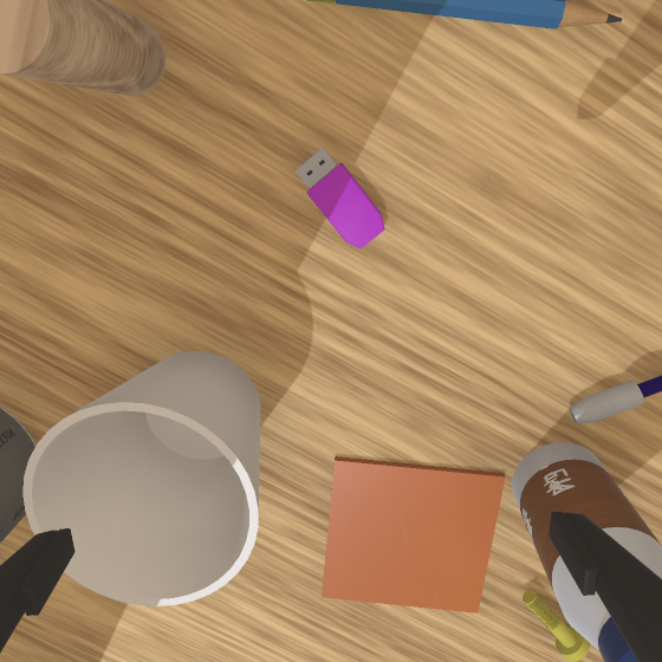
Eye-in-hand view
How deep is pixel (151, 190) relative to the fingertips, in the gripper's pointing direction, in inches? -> 5.7
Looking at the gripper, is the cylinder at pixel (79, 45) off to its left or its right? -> left
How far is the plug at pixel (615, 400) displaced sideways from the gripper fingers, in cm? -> 12.6 right
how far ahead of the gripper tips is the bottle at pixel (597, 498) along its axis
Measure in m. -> 0.089
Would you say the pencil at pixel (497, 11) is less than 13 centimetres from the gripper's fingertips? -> nope
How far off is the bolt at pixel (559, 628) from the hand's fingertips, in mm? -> 224
